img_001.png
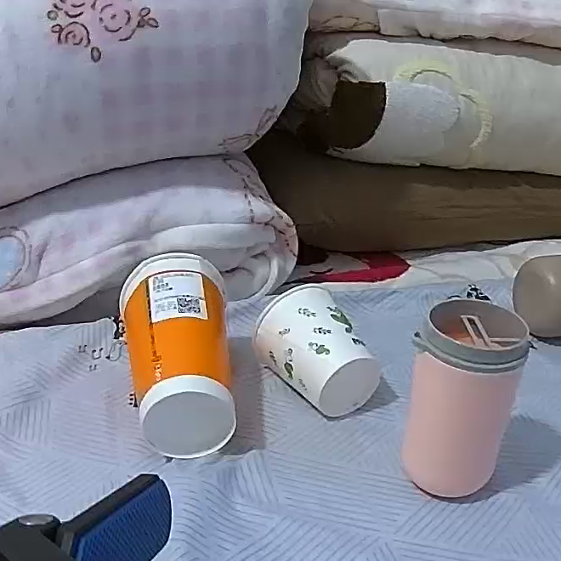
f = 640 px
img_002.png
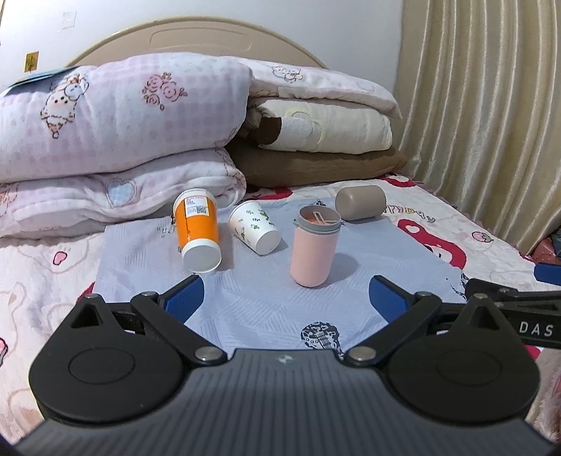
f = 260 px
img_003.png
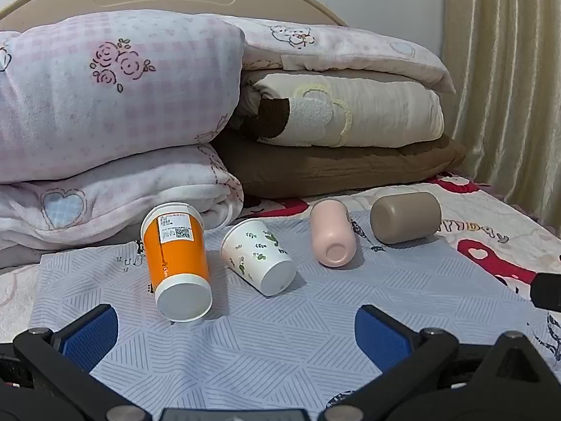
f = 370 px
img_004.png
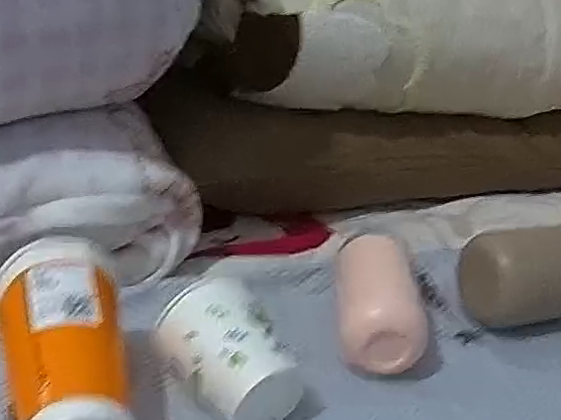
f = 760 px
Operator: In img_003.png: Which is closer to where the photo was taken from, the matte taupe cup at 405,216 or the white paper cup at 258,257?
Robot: white paper cup
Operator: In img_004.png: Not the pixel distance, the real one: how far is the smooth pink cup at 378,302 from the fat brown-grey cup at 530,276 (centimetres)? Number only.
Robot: 13.8
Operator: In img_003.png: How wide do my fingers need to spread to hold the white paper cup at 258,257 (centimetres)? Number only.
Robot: 6.3
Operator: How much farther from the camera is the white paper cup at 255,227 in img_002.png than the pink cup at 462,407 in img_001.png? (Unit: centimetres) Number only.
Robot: 8.6
